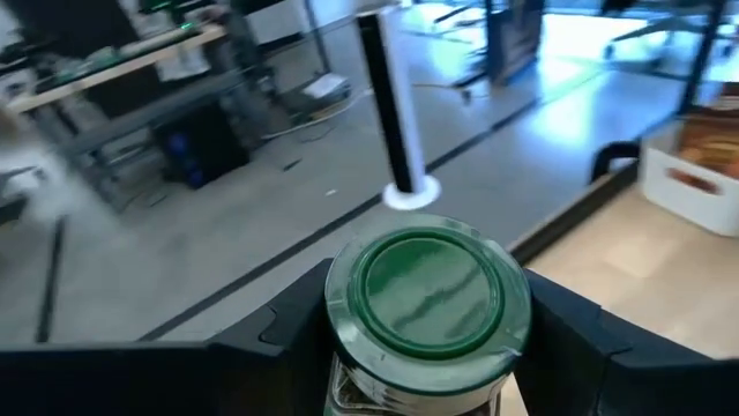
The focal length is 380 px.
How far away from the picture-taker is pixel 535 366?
0.081 metres

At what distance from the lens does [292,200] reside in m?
2.217

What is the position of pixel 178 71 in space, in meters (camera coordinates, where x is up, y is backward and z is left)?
(0.924, -2.438, 1.278)

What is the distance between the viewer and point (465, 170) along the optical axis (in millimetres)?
2080

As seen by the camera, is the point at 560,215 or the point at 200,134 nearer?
the point at 560,215

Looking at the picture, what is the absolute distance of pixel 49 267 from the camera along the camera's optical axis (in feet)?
7.404

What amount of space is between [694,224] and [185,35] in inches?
105.07

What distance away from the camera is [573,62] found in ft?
9.063

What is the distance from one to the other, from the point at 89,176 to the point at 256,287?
1.625 meters

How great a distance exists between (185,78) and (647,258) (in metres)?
2.759

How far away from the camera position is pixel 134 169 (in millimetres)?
3047

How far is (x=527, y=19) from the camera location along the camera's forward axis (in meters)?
2.584

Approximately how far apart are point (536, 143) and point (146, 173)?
2.854 meters

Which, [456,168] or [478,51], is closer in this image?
[456,168]

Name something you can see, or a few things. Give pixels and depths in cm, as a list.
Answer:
- green lid [427,289]: 8.4 cm

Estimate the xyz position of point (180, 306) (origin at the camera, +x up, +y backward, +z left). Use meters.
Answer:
(-0.445, -1.744, 0.901)

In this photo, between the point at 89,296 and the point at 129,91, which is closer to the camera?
the point at 89,296

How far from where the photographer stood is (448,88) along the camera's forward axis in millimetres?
2963
